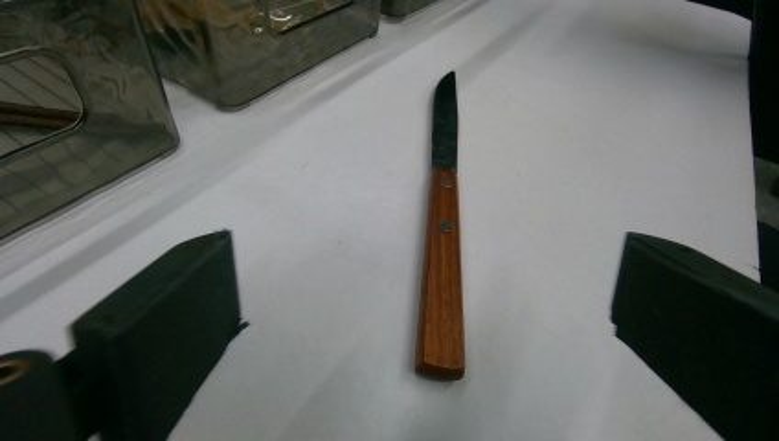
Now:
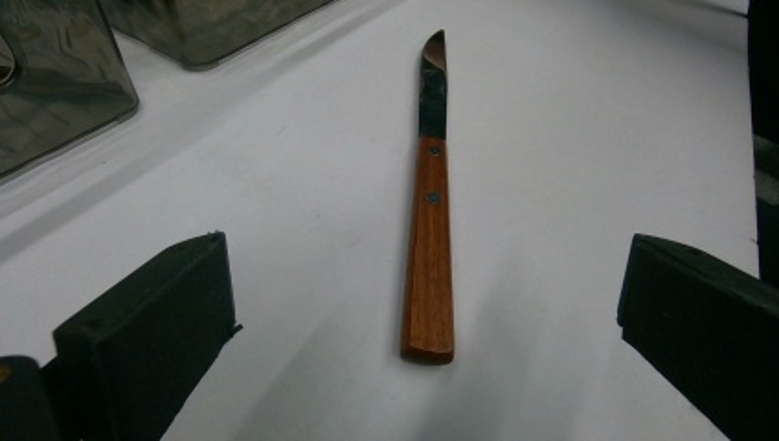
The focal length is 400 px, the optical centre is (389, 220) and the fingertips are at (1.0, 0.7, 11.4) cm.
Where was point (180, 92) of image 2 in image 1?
[216, 131]
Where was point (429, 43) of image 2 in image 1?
[440, 83]
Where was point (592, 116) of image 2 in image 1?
[596, 150]
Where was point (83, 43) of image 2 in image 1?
[137, 91]
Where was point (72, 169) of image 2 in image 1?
[121, 201]
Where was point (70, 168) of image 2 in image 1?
[120, 199]
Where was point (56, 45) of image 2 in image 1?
[114, 93]
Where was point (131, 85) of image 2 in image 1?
[174, 125]
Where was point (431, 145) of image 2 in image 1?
[443, 178]
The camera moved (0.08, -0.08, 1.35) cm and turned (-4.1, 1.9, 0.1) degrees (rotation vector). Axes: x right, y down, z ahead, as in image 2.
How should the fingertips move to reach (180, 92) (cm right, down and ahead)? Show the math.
In image 1: (216, 131)
Lens distortion: small
Without the rotation = (216, 131) rotated by (4.1, -1.9, -0.1) degrees = (196, 99)
Disparity in x = 196 - 180 = 16 px
Pixels from centre = 196 - 389 = -193 px
Depth = (focal length * move right - pixels from centre * move ahead) / disparity = (400 * 0.08 - (-193) * 1.35) / 16 = (32 - (-260.55)) / 16 = 292.55 / 16 = 18.3 cm
Right of the camera = (x - centre x) * depth / focal length = (180 - 389) * 18.3 / 400 = -9.6 cm
Down from the camera = (y - centre y) * depth / focal length = (92 - 220) * 18.3 / 400 = -5.9 cm
Offset = (right, down, depth) - fingertips = (-9.6, -5.9, 18.3) - (1.0, 0.7, 11.4) = (-10.6, -6.6, 6.9) cm
Between the fingers? no
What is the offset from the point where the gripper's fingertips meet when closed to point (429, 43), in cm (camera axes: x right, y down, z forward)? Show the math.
In image 1: (440, 83)
Lens distortion: small
Without the rotation = (440, 83) rotated by (4.1, -1.9, -0.1) degrees = (428, 51)
Disparity in y = 51 - 43 = 8 px, too small to triangulate
Depth ~ 23.4 cm
Right of the camera = (x - centre x) * depth / focal length = (429 - 389) * 23.4 / 400 = 2.3 cm
Down from the camera = (y - centre y) * depth / focal length = (43 - 220) * 23.4 / 400 = -10.4 cm
Offset = (right, down, depth) - fingertips = (2.3, -10.4, 23.4) - (1.0, 0.7, 11.4) = (1.3, -11.1, 12.0) cm
Between the fingers? no
